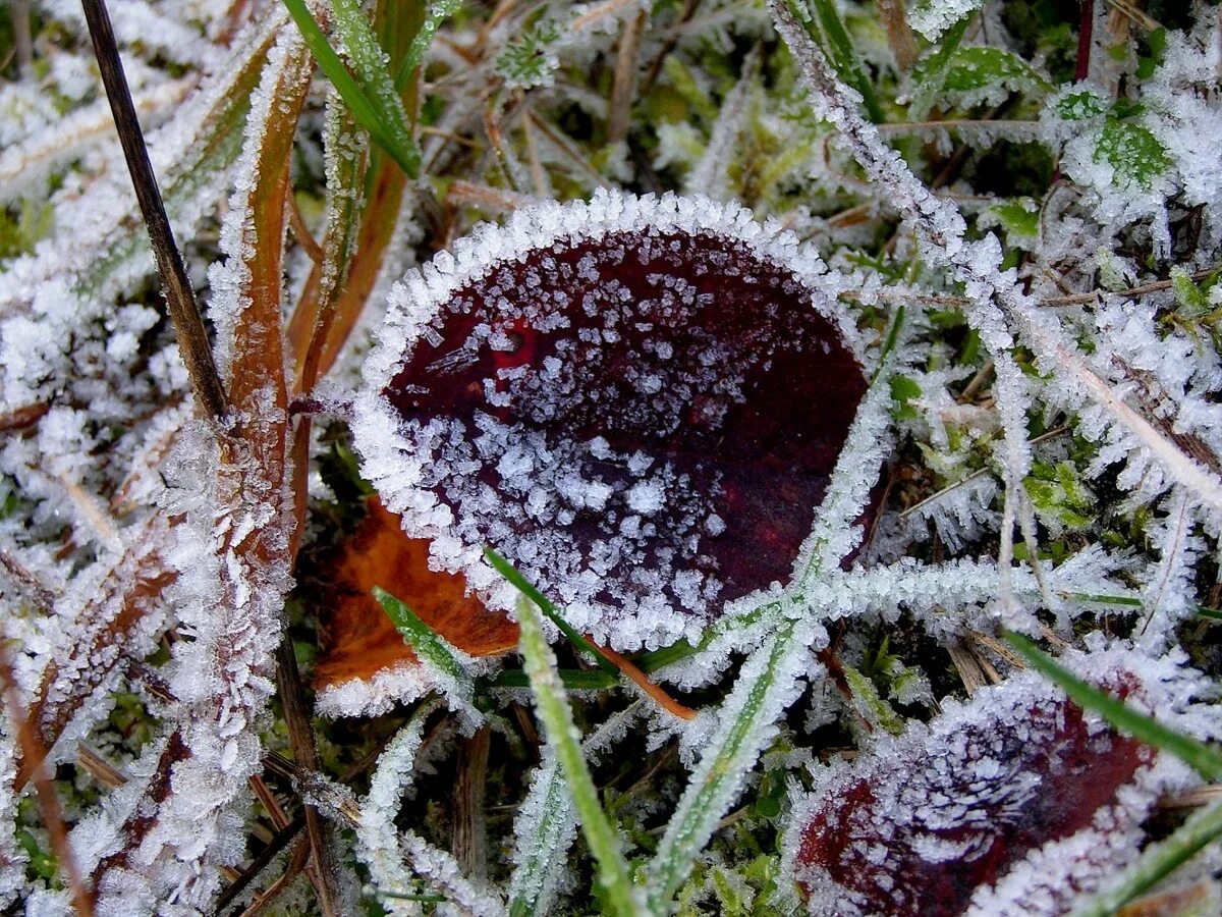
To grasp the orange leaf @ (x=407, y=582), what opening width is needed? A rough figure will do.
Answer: 18 mm
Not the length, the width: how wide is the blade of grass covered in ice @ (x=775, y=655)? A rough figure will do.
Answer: 4 mm
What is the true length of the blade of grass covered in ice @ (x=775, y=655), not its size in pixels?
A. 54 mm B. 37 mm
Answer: A. 54 mm
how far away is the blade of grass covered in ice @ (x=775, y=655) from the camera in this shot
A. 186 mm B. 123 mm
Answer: B. 123 mm
